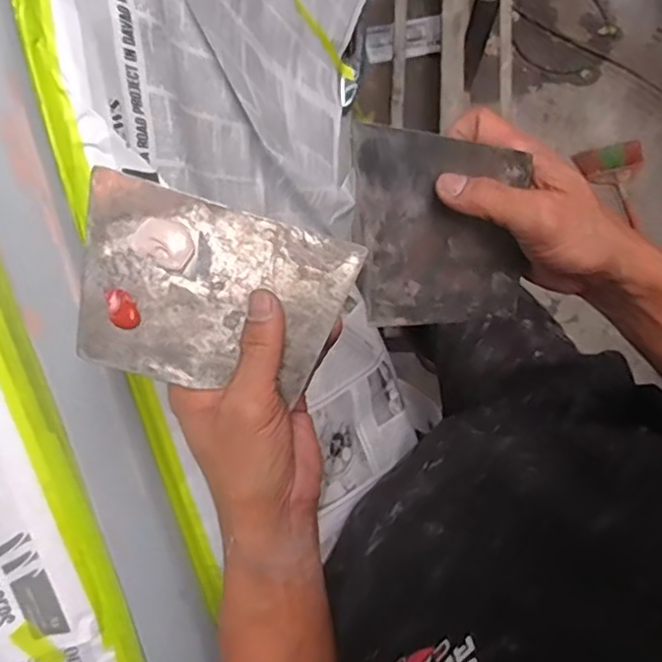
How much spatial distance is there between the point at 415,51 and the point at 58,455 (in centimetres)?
249.9

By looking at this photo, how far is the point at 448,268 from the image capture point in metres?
0.399

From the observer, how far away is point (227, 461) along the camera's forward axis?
0.310m

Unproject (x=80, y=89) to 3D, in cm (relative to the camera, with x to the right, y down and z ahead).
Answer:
(-15.8, -15.3, 39.8)

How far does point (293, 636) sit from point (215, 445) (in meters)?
0.110

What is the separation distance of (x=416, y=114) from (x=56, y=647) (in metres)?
2.176

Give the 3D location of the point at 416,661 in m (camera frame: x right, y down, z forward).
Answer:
(0.036, 0.139, 0.265)

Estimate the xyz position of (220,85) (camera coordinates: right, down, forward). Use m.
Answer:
(-0.101, -0.224, 0.573)

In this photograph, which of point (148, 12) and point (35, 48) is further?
point (148, 12)

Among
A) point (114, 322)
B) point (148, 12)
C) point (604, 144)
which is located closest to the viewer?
point (114, 322)

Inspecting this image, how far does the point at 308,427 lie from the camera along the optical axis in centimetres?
35.7

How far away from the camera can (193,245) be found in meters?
0.325

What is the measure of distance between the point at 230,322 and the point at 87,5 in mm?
241

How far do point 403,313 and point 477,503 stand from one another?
5.36 inches

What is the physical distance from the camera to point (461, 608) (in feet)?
0.919

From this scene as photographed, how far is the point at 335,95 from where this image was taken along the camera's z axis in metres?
0.904

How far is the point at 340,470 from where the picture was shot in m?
0.561

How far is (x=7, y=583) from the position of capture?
446mm

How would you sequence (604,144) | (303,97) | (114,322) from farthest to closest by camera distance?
(604,144) → (303,97) → (114,322)

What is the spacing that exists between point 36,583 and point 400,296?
0.329 metres

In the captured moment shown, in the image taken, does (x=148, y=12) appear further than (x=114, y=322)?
Yes

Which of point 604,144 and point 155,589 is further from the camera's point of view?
point 604,144

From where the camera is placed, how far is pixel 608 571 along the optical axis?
246 mm
